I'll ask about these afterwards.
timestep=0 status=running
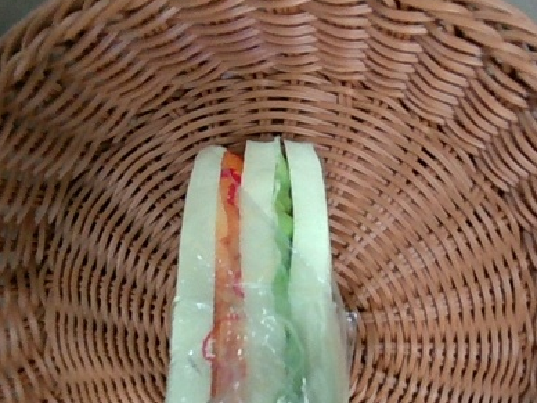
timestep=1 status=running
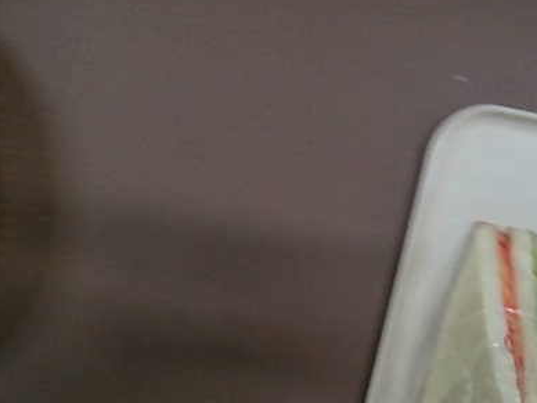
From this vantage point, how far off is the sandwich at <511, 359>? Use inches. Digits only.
12
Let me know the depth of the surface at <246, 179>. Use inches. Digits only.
14
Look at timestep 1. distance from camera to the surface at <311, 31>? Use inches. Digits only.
13
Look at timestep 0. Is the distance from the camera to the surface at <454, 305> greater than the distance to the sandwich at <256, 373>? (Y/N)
Y
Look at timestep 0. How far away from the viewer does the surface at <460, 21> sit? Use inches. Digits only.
7
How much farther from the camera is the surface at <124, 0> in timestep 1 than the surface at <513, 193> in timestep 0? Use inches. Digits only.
7
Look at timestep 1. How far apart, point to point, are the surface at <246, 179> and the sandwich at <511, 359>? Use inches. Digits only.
8
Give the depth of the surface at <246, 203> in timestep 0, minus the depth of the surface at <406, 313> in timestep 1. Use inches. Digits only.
-6
